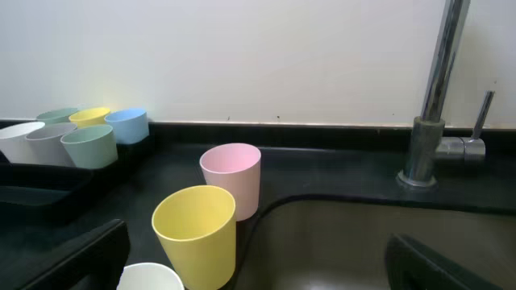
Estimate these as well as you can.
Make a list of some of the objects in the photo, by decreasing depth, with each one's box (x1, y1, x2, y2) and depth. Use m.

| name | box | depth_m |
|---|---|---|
| gray cup | [36, 108, 78, 125] | 0.556 |
| yellow cup | [69, 107, 110, 128] | 0.531 |
| blue cup | [105, 109, 149, 144] | 0.485 |
| black tray | [0, 136, 154, 223] | 0.446 |
| white cup | [0, 122, 45, 164] | 0.444 |
| gray cup | [25, 122, 77, 167] | 0.423 |
| gray cup | [60, 125, 118, 169] | 0.409 |
| pink cup | [200, 143, 261, 221] | 0.356 |
| metal faucet | [397, 0, 470, 188] | 0.339 |
| sink | [233, 200, 516, 290] | 0.309 |
| yellow cup | [152, 185, 236, 290] | 0.278 |

